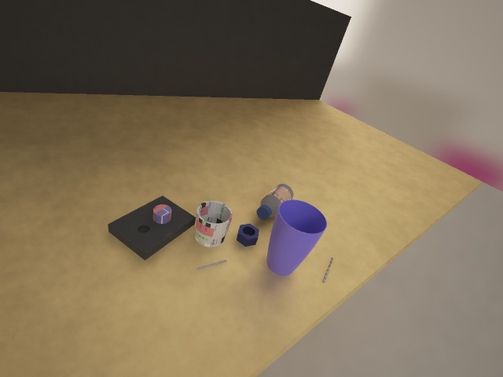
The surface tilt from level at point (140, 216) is 0°.
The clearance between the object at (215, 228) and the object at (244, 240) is 21 mm.
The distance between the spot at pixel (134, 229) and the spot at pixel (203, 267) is 132 mm.
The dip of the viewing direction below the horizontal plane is 34°.
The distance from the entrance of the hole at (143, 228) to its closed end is 8 mm.
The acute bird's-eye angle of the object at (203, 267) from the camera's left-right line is 30°.
